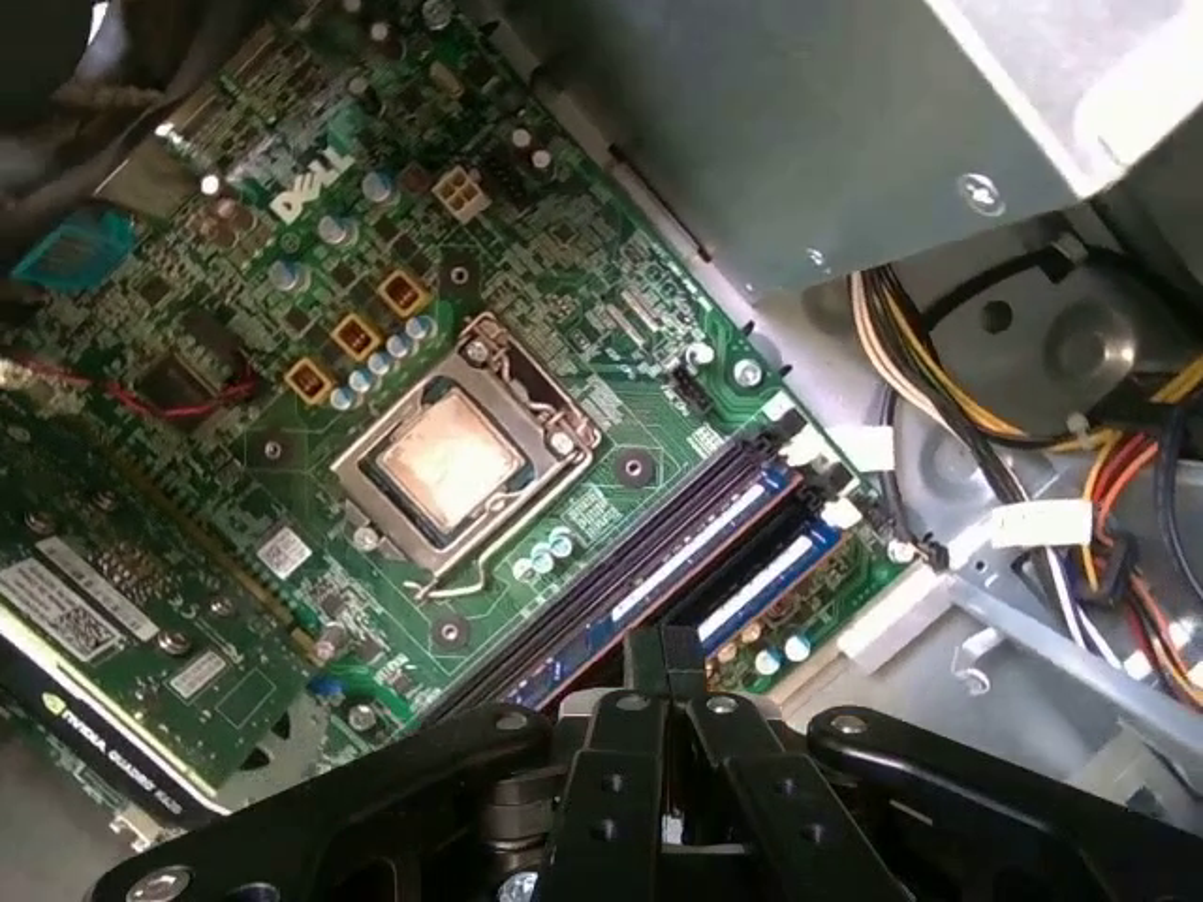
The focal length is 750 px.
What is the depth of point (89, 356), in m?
0.213
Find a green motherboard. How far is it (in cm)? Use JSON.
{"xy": [403, 365], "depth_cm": 21.3}
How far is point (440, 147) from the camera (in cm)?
20.8
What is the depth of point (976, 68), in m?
0.074
